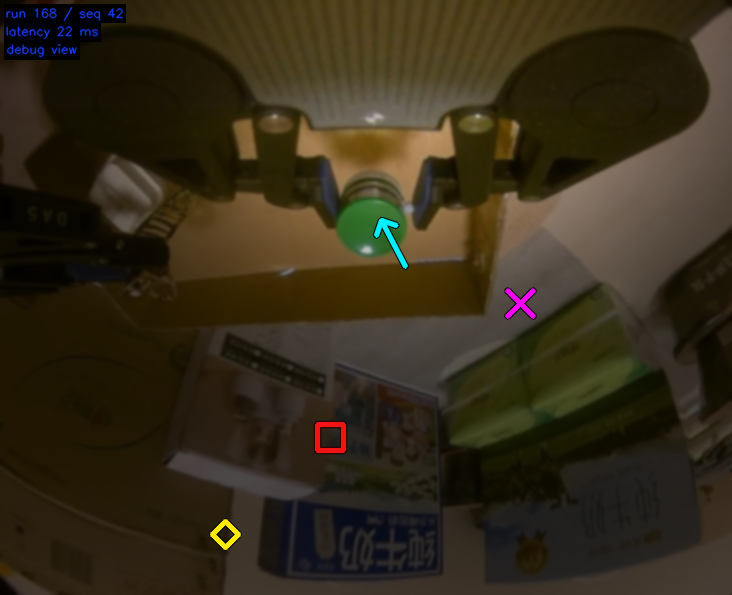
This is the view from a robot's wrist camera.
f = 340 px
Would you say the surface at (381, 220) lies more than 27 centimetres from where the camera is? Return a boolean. false
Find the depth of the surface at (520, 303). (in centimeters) about 33.7 centimetres
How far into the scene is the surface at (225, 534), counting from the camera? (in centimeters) about 28.9 centimetres
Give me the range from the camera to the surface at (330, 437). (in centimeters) about 37.8 centimetres
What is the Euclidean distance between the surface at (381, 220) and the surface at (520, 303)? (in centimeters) about 25.3 centimetres
